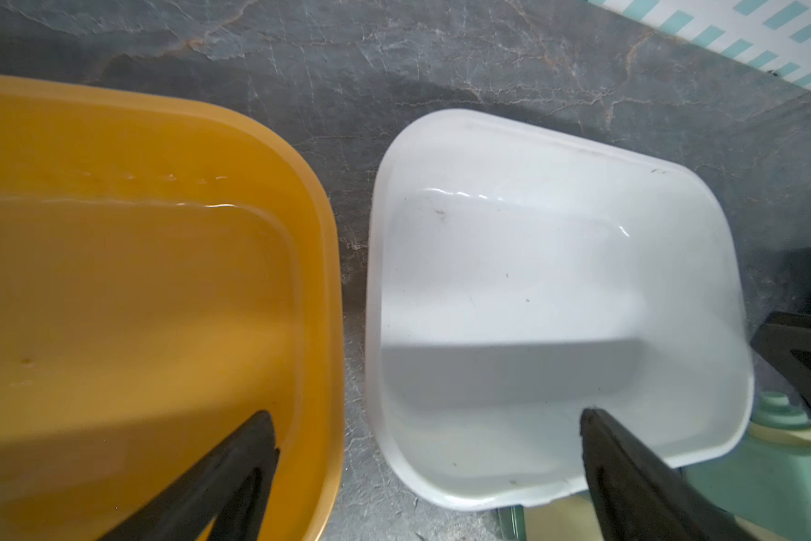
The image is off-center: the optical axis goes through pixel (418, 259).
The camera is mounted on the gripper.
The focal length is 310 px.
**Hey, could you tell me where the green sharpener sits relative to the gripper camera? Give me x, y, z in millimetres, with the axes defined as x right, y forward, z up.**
(219, 196, -137)

